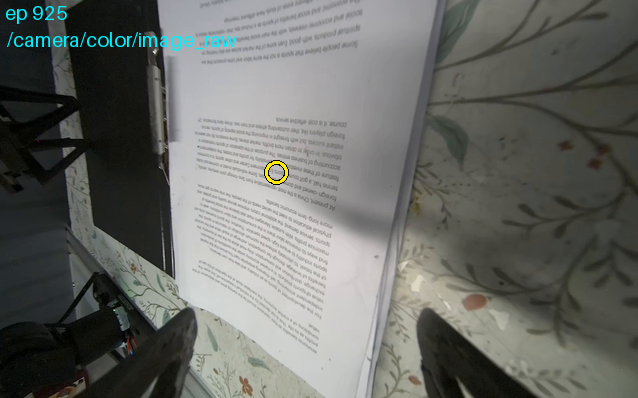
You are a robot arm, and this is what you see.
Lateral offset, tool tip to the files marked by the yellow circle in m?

0.021 m to the left

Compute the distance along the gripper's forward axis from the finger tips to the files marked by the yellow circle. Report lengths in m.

0.089 m

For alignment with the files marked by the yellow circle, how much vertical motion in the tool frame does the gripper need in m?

0.028 m up

